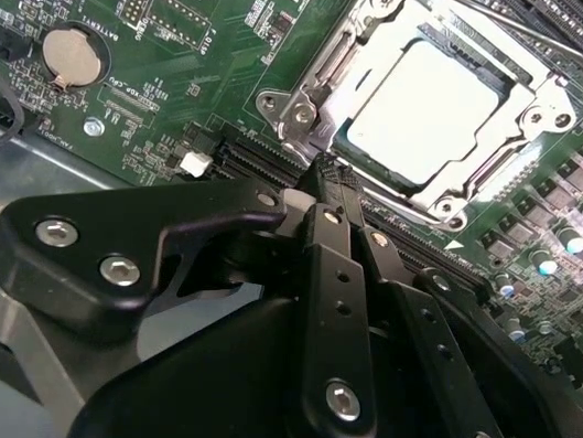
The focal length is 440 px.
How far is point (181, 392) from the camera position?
0.061m

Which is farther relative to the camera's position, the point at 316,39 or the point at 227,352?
the point at 316,39

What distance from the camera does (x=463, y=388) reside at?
75 mm

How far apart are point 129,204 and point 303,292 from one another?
3.8cm

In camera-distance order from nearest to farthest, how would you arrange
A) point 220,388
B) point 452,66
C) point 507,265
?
point 220,388, point 452,66, point 507,265

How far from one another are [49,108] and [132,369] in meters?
0.141

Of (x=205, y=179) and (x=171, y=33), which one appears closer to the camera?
(x=171, y=33)

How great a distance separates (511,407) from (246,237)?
6.8 cm

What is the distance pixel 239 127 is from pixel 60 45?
0.219 ft

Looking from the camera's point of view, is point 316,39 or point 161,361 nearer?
point 161,361

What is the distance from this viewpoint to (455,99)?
0.490ft

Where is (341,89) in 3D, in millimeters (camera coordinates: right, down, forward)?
(17, -45, 151)

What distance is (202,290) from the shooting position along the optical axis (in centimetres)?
10.4

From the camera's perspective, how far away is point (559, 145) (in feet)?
0.539

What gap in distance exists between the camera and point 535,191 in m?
0.176

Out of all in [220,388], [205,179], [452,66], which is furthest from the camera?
[205,179]

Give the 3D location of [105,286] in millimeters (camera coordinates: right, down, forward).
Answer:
(-28, 10, 66)

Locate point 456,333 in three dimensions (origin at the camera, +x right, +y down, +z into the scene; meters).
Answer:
(0.040, 0.028, 0.105)

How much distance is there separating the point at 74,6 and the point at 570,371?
267mm

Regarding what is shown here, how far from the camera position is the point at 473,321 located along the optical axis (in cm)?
10.6

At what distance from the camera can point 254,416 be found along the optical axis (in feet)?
0.206

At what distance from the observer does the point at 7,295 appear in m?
0.069

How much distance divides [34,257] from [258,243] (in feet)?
0.171
